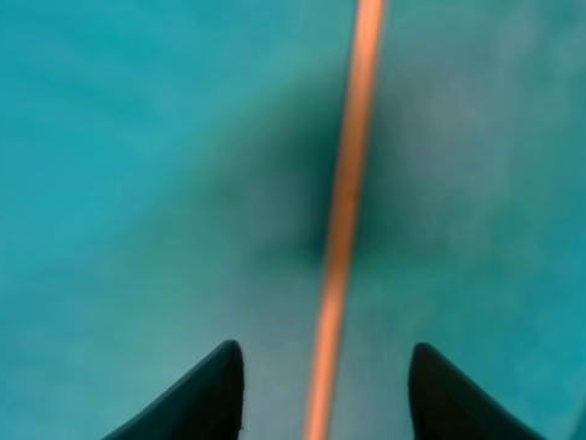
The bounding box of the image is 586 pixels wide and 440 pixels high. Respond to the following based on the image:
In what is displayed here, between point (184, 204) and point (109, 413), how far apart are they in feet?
0.263

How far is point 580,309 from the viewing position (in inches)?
4.54

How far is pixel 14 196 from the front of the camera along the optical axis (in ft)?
0.439

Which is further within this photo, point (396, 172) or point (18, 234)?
point (18, 234)

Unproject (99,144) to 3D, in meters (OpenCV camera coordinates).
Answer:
(-0.059, -0.023, 0.127)

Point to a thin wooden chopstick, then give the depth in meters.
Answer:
[341, 220], 0.121 meters

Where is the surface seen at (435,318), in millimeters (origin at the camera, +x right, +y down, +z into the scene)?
(45, 31, 122)

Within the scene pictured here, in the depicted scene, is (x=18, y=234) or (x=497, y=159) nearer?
(x=497, y=159)

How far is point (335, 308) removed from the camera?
126mm

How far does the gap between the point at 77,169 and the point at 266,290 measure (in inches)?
2.77

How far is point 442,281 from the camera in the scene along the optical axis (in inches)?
4.71

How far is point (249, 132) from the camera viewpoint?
0.120 meters

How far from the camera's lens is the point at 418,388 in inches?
3.29

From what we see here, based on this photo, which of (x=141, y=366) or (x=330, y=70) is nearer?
(x=330, y=70)

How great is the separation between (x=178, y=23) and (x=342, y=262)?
0.085 metres

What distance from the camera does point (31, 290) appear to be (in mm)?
139

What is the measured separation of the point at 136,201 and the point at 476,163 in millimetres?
105

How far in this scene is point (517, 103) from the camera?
10.7 centimetres
